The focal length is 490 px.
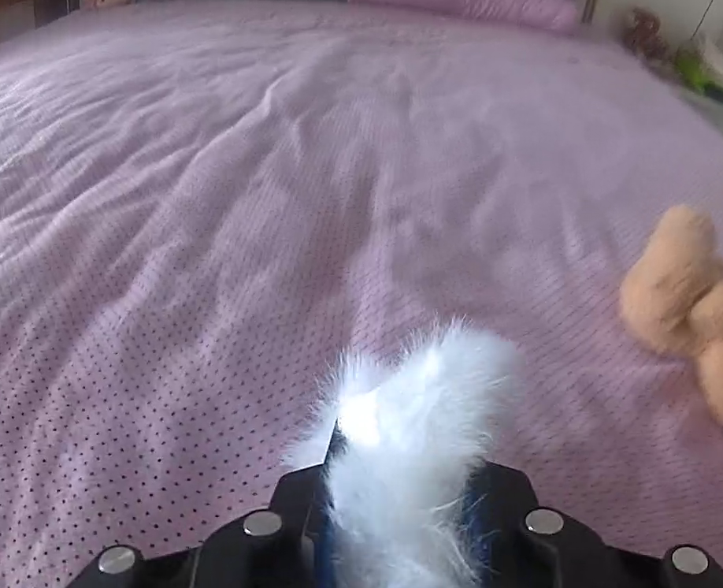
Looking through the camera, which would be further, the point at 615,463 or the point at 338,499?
the point at 615,463

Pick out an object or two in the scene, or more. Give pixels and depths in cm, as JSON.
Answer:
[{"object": "white fluffy tuft", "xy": [417, 496], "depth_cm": 8.5}]

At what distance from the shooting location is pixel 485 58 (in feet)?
2.195

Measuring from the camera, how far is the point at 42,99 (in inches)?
16.51

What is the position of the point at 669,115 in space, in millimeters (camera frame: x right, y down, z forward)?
(469, -284, 603)

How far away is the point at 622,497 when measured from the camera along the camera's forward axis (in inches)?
5.41

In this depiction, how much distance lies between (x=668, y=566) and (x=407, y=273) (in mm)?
181

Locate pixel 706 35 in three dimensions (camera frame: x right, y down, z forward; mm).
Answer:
(1262, -999, 1286)

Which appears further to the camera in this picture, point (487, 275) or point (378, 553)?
point (487, 275)

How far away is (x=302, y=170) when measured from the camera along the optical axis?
299 millimetres

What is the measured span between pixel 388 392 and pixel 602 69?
0.949 metres

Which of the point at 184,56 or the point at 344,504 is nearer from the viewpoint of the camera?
the point at 344,504

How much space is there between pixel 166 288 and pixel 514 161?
10.21 inches

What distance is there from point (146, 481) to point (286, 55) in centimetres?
54.1

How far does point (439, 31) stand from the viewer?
83.5 centimetres

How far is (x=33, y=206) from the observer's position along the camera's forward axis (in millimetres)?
254

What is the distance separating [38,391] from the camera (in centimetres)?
15.2

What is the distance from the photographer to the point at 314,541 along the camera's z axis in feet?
0.241
